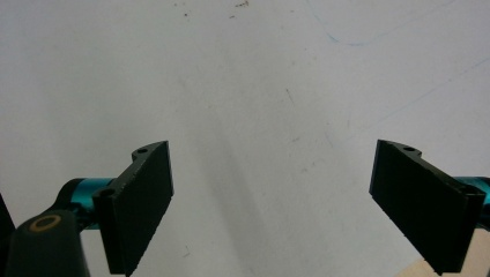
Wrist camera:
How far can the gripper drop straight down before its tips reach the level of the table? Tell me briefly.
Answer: The tips are 10.4 centimeters up.
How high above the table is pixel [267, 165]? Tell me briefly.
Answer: It's 0.0 centimeters up.
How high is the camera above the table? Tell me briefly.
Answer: It's 21.4 centimeters up.
